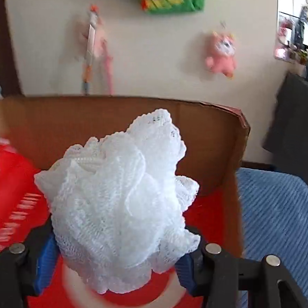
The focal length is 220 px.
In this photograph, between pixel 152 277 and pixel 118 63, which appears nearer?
pixel 152 277

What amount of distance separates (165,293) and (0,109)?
348 millimetres

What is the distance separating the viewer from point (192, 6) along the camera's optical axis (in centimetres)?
84.9

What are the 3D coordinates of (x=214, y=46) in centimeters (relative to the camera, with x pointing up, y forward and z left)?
(54.8, 99.1, -33.7)

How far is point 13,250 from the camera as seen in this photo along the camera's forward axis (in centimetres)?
6.5

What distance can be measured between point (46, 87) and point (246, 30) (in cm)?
136.8

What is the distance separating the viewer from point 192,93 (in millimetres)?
1237

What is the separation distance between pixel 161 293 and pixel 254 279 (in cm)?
15.4

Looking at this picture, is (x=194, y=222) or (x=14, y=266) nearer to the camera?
(x=14, y=266)

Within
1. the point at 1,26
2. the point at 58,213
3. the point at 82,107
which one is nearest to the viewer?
the point at 58,213

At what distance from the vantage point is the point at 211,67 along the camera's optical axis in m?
1.048

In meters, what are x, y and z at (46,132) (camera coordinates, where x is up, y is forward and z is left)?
(0.031, 0.282, 0.155)

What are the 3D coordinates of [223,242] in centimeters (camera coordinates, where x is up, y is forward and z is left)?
(-9.8, 21.8, -8.2)

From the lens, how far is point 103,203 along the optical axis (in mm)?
76

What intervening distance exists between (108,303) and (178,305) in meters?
0.071

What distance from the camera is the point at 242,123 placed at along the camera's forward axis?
21.3 centimetres

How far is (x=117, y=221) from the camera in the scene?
0.250 ft

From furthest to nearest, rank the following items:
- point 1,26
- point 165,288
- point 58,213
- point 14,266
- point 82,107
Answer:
point 1,26 > point 82,107 > point 165,288 > point 58,213 > point 14,266

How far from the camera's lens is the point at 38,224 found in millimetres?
241

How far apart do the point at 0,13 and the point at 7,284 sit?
65.05 inches

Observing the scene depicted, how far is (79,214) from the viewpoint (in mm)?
75

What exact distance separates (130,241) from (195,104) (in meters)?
0.182
